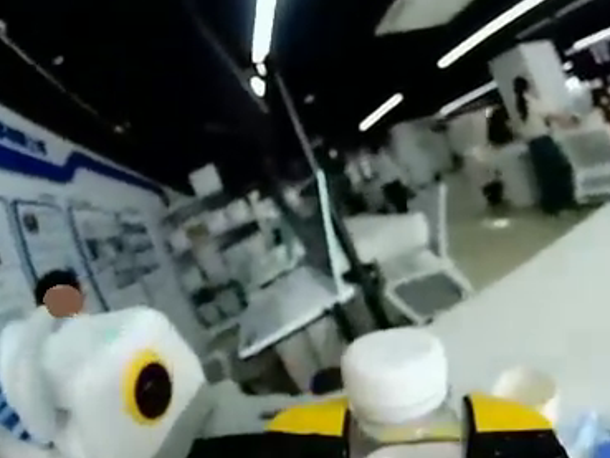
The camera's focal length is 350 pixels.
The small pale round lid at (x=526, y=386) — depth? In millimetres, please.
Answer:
304
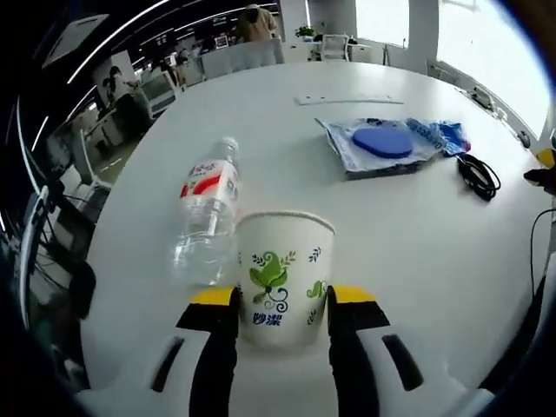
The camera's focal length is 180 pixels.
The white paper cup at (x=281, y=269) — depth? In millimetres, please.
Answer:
91
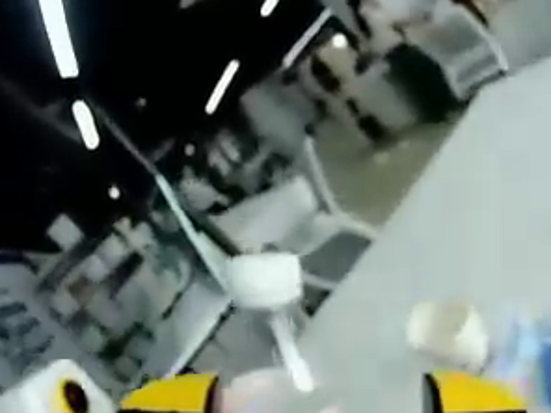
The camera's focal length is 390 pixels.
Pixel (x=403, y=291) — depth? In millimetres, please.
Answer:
577
